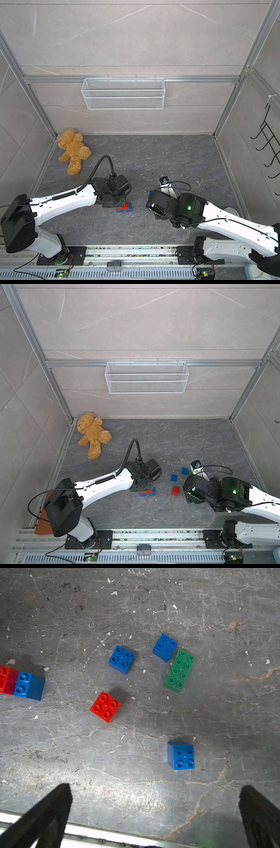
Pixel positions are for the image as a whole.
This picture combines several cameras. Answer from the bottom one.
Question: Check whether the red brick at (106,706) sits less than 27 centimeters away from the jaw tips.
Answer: yes

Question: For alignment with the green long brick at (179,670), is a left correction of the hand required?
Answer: no

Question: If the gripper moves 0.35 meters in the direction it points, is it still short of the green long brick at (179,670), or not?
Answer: no

